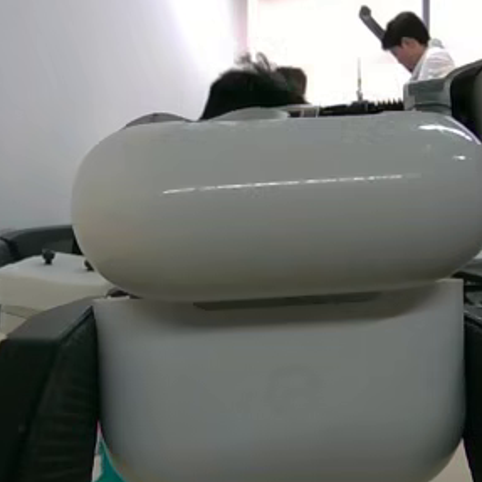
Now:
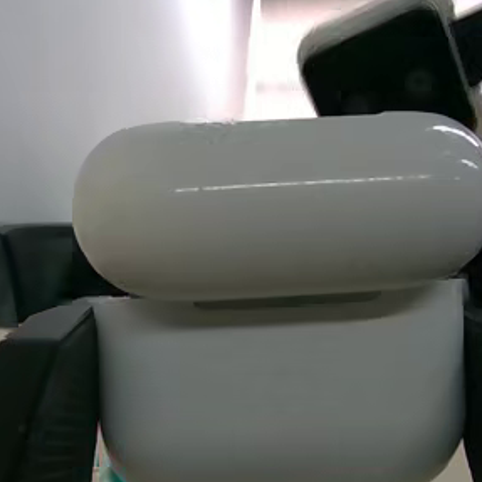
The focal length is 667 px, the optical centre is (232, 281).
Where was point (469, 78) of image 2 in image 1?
moved
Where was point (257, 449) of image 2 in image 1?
moved
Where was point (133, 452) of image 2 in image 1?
on the gripper
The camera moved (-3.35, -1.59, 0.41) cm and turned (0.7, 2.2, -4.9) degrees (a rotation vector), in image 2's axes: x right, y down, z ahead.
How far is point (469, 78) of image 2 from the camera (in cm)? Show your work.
Match in image 1: it moved, so can't triangulate
Estimated depth ≈ 19.1 cm
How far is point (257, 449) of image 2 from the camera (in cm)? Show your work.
Match in image 1: it moved, so can't triangulate
Estimated depth ≈ 8.7 cm
